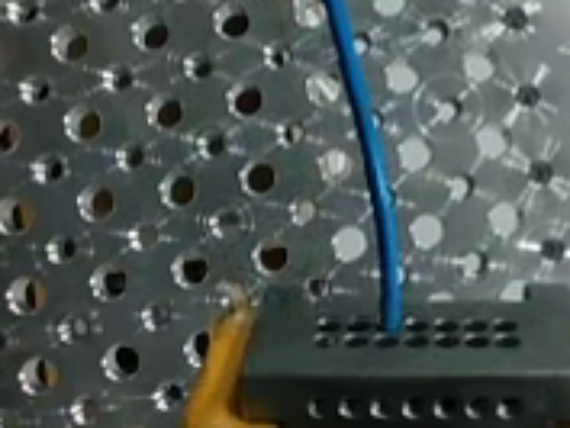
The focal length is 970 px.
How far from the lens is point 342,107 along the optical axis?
0.243 metres

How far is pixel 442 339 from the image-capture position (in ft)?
0.381

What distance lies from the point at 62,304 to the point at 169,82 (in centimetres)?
6.1

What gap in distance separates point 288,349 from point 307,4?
145 millimetres

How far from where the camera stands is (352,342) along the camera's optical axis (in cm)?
11.7

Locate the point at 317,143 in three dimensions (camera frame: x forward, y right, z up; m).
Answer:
(0.243, 0.008, 0.018)

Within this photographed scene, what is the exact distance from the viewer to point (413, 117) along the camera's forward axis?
0.241 metres

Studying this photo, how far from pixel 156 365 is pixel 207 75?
2.87 inches

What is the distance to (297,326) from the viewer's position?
12.1 centimetres

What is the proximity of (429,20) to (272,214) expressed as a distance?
0.063 meters

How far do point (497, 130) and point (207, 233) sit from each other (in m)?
0.077

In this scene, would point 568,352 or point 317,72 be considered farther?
point 317,72

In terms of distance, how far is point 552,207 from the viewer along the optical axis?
23.8 cm

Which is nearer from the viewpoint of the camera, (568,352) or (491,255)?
(568,352)

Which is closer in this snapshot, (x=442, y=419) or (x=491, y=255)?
(x=442, y=419)

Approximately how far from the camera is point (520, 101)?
0.239m

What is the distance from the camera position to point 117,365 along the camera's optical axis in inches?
9.69

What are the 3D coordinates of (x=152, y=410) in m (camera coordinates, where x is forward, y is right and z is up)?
(0.244, -0.032, -0.048)

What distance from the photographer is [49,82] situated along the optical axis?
24.8 centimetres

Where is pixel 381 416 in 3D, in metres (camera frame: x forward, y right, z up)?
(0.112, 0.011, -0.024)

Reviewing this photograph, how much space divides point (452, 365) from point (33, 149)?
0.162m
